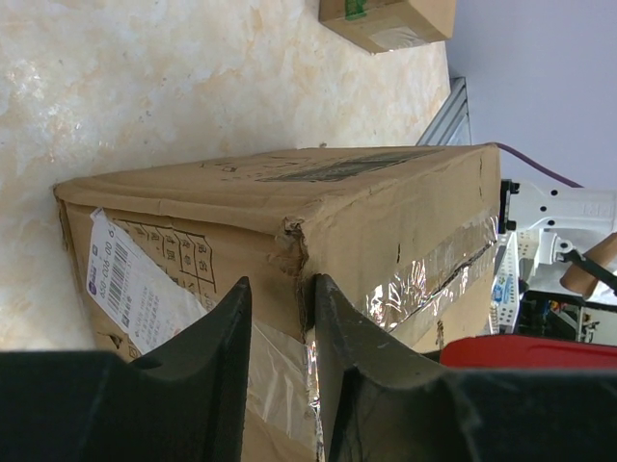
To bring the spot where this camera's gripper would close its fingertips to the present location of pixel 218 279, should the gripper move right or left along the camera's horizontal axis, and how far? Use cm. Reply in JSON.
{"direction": "left", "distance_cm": 2.6}

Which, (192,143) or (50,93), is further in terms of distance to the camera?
(192,143)

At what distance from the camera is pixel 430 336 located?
9.32 inches

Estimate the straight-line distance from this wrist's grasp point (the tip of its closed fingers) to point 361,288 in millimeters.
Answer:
34

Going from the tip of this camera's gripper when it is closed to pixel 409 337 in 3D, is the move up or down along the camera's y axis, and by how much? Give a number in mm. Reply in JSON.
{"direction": "down", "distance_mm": 34}

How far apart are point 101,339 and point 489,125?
0.807m

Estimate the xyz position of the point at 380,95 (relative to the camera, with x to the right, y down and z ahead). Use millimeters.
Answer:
(92, -176, 546)

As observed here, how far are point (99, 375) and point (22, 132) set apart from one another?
0.243 metres

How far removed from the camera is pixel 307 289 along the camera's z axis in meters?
0.137

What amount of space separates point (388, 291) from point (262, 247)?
7.1 centimetres

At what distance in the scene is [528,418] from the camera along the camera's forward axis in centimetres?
3.3

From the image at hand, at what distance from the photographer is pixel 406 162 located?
0.784ft

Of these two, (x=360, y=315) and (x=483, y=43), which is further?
(x=483, y=43)

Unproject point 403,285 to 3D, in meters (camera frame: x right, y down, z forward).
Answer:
(0.044, 0.026, 0.199)

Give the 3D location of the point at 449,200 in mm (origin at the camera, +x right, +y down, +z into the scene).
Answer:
(79, -17, 239)

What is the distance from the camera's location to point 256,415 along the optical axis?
16.7cm

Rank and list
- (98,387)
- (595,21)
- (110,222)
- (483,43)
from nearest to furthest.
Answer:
(98,387), (110,222), (595,21), (483,43)

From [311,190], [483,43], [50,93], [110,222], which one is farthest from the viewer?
[483,43]

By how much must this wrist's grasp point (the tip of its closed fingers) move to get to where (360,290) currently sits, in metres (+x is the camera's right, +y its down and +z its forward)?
(0.029, 0.004, 0.017)

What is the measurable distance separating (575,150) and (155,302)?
828mm

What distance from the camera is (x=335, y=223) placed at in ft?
0.479

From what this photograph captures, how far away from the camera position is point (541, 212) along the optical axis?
0.502m

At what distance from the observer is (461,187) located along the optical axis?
10.01 inches

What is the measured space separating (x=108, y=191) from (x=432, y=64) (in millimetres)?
614

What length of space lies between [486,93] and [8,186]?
79.9 cm

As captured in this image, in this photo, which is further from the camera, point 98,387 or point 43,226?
point 43,226

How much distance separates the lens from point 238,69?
1.126 feet
